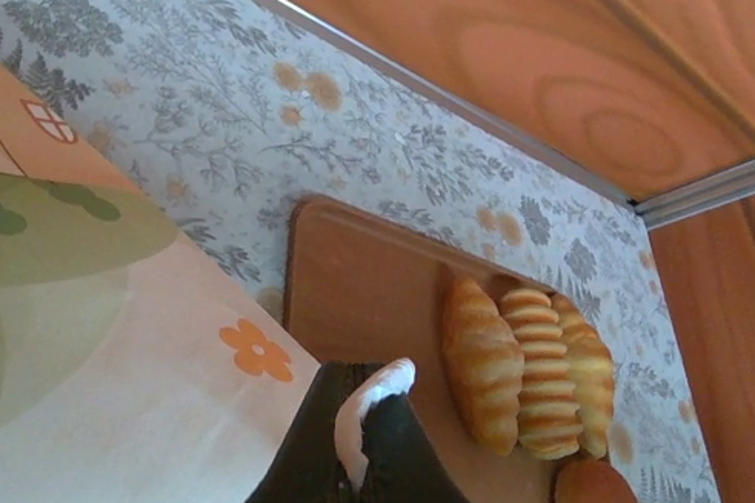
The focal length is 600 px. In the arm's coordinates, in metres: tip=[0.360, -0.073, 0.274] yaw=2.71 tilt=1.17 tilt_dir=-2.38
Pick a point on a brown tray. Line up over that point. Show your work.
Brown tray: pixel (365, 277)
Spot straight below the gripper: (60, 473)
Gap right in the picture: about 0.232 m
Gap up in the picture: about 0.168 m
Picture right, in the arm's axes = (cos(yaw), sin(yaw)) = (cos(2.71), sin(2.71)) = (-0.908, 0.418)
Picture up, in the arm's axes = (-sin(yaw), cos(yaw)) = (-0.418, -0.908)
Move = gap right * picture right + gap up * picture up = 0.232 * (-0.908, 0.418) + 0.168 * (-0.418, -0.908) = (-0.281, -0.056) m
Target = tip + move = (0.360, -0.073) + (-0.281, -0.056) = (0.079, -0.129) m
Length of the move = sqrt((-0.281)^2 + (-0.056)^2) = 0.287 m
Lined up already (within 0.02 m)? 0.287 >= 0.02, so no
